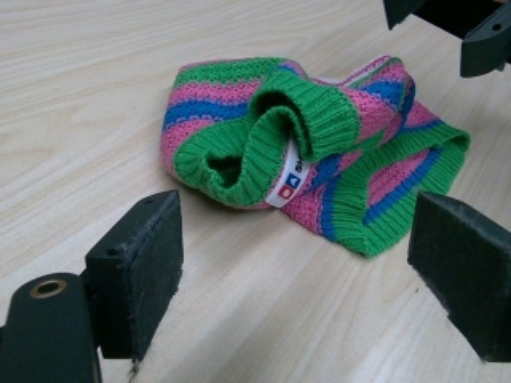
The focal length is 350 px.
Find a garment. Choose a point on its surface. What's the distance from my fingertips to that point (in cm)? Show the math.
Where the fingertips would meet: pixel (296, 214), depth ≈ 11.4 cm
Garment: pixel (331, 147), depth ≈ 15.5 cm
Ahead = object depth − fingertip depth = 15.5 − 11.4 = 4.1 cm
Right of the fingertips ≈ 1.9 cm
Down from the fingertips ≈ -2.7 cm
Straight-line distance = √(ahead² + right² + down²) = √(4.1² + 1.9² + (-2.7)²) = 5.3 cm
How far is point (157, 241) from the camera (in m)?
0.08
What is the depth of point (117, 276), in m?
0.07
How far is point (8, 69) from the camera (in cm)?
20.1
